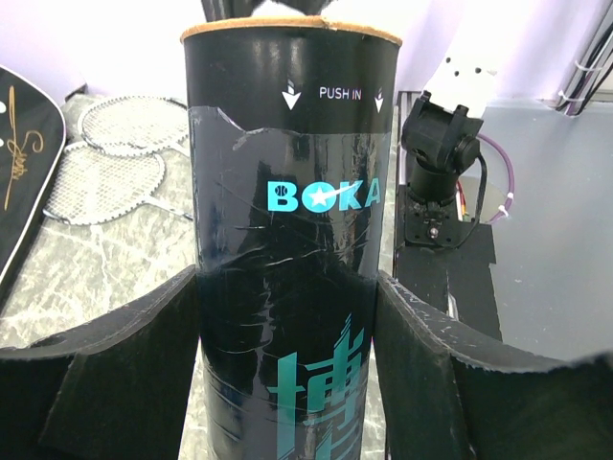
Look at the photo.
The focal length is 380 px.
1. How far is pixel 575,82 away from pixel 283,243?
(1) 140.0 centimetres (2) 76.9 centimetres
2
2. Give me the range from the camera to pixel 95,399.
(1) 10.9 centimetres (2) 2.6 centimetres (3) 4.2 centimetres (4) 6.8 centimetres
4
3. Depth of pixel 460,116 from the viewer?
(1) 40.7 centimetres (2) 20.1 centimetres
1
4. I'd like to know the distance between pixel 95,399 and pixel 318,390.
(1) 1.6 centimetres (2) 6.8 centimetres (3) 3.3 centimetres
2
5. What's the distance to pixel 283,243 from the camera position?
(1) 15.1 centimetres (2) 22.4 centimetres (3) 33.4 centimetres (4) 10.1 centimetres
4
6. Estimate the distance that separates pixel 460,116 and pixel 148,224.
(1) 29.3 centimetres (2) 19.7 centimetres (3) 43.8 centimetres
3
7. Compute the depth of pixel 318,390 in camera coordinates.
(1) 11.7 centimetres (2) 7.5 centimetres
1
